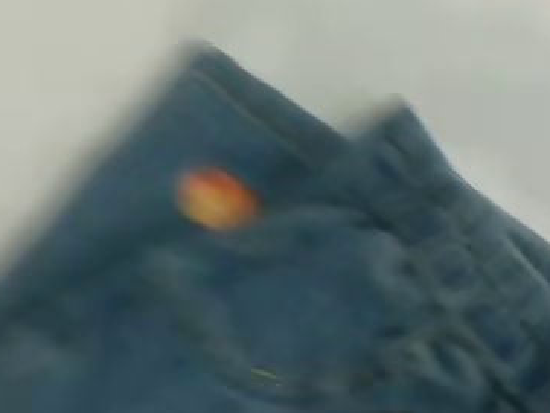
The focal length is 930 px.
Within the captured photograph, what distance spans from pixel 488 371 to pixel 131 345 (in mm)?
152

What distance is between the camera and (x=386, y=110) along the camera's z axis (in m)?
0.446

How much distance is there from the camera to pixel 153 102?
0.418 metres

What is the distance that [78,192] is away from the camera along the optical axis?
1.290 feet

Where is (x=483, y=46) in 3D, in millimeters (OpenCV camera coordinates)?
(105, -80, 476)

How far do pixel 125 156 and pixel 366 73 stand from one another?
0.125m

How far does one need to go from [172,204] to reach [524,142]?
0.594 feet

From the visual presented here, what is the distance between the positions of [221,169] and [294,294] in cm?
6.4

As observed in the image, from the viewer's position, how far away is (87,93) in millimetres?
412

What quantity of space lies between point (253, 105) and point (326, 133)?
0.116ft

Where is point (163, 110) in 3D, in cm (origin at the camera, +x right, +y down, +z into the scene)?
(-4.9, -4.2, 41.6)

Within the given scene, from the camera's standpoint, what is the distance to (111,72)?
419 mm

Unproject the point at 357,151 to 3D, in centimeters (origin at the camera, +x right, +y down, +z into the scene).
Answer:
(3.7, -2.5, 42.4)

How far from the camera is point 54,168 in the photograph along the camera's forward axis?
1.299ft

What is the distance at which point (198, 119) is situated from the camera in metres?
0.417

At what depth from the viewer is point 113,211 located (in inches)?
15.40

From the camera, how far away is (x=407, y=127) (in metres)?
0.437

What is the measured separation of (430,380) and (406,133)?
0.381 feet
